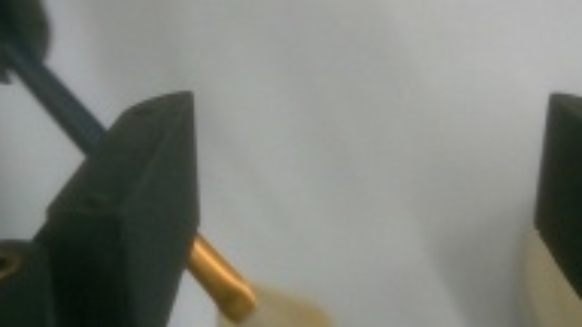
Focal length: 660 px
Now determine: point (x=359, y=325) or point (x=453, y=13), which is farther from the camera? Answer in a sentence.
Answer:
Between point (x=359, y=325) and point (x=453, y=13), the more distant from the lens is point (x=453, y=13).
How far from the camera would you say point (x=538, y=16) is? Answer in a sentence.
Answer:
Point (x=538, y=16) lies at roughly 31.9 cm from the camera.
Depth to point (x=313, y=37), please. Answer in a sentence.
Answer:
Point (x=313, y=37) appears at a camera distance of 28.3 cm.
